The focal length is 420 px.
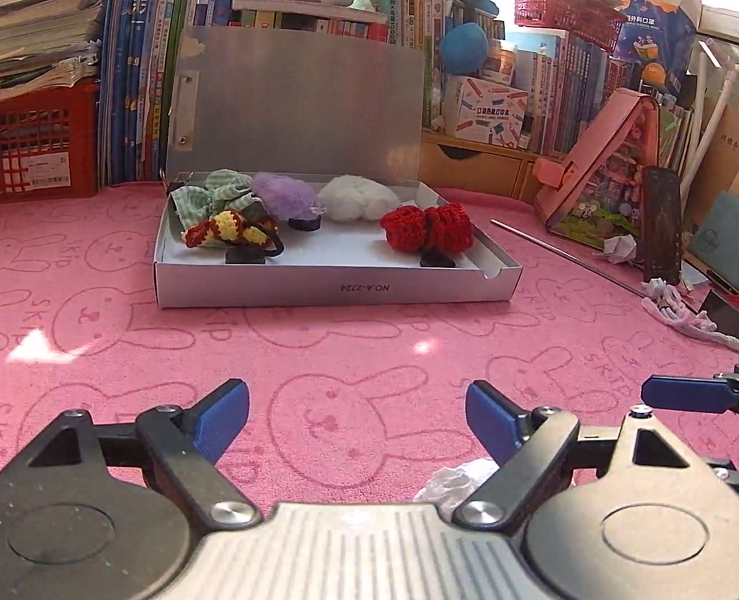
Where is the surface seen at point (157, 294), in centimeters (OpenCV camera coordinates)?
(-14.4, -0.3, 26.2)

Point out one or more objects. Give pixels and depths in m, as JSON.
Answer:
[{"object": "open box", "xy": [336, 286], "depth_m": 0.304}, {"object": "pink mat", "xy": [76, 329], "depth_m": 0.232}]

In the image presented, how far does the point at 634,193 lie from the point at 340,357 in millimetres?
523

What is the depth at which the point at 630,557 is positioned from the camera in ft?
0.14

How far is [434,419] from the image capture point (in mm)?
235

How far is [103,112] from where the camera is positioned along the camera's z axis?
1.275 ft

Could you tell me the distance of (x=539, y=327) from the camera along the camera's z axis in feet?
1.14

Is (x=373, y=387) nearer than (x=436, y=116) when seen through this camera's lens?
Yes

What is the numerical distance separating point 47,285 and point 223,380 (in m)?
0.18

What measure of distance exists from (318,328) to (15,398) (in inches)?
8.07

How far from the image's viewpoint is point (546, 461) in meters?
0.08

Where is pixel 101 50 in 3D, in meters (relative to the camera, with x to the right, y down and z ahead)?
(-0.304, -0.282, 0.346)

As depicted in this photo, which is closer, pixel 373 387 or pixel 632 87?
pixel 373 387

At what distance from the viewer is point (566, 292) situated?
16.48 inches

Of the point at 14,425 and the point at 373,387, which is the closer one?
the point at 14,425

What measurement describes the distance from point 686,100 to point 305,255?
0.86 metres

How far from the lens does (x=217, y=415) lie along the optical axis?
4.23 inches

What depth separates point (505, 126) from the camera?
1.941 ft
